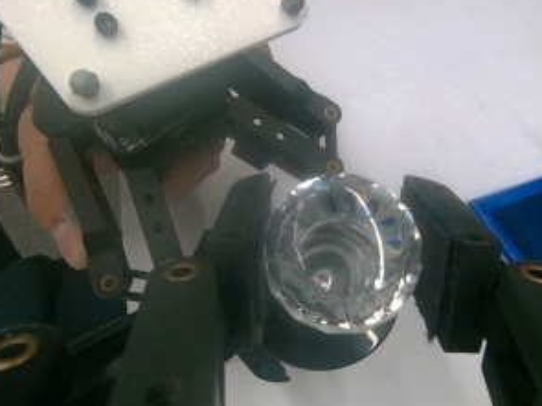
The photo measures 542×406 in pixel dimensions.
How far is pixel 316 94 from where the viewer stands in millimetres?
156

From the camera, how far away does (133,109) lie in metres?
0.127

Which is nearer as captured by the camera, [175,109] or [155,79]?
[155,79]

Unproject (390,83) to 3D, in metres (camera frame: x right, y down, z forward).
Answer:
(0.095, -0.094, 0.307)

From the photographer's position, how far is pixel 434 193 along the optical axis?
9.1cm

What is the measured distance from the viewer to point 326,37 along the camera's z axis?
0.354 m

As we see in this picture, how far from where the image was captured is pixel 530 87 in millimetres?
286

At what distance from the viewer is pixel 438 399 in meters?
0.176

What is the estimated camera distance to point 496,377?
0.220 feet

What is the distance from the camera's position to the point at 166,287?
0.228ft

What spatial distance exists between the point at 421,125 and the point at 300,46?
0.138 meters

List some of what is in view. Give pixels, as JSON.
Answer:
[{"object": "clear faceted handle", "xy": [342, 252]}]

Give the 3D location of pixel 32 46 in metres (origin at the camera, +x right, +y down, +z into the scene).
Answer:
(-0.047, -0.031, 0.083)

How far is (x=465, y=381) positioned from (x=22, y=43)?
0.204m

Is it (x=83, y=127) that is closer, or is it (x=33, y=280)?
(x=83, y=127)

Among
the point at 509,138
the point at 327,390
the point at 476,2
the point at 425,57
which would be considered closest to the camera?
the point at 327,390

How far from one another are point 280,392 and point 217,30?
162mm

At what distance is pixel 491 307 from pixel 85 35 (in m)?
0.097
